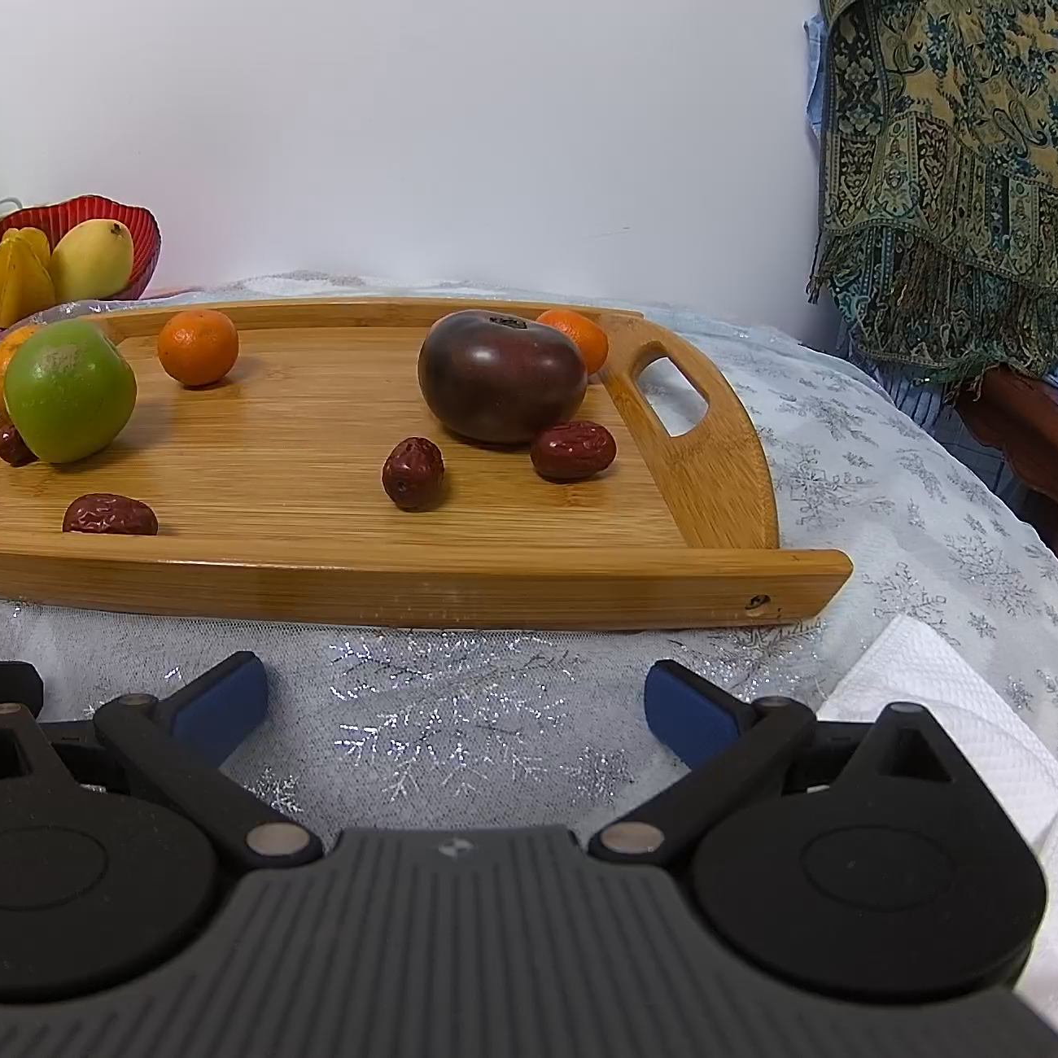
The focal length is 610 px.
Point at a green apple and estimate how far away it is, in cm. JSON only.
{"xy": [68, 387], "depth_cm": 18.9}
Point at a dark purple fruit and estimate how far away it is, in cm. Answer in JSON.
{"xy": [498, 376], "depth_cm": 21.1}
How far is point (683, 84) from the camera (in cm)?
49.8
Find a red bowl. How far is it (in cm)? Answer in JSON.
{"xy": [59, 218], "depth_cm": 47.1}
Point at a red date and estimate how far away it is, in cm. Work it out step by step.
Position in the image: (570, 449)
Edges: (532, 461), (614, 441)
Apparent size = sqrt((614 - 532)^2 + (461 - 441)^2) = 84 px
Physical size: about 3.1 cm
Distance from the camera = focal length * physical size / apparent size = 610 * 3.1 / 84 = 22.5 cm
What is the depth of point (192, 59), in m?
0.48
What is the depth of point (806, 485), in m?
0.25
